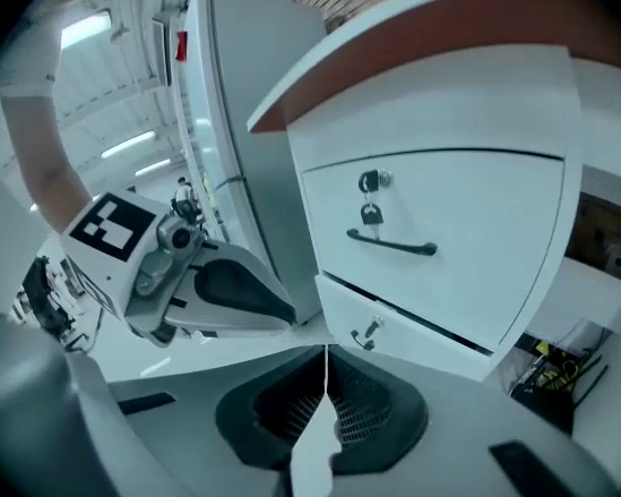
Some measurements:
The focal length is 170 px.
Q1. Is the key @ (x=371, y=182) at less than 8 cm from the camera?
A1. No.

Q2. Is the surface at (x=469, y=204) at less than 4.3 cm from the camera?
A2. No.

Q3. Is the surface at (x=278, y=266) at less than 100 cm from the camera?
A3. Yes.

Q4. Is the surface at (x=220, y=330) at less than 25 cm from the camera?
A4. Yes.

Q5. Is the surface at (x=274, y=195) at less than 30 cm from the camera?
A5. No.

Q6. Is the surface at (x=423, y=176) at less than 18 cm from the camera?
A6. Yes.

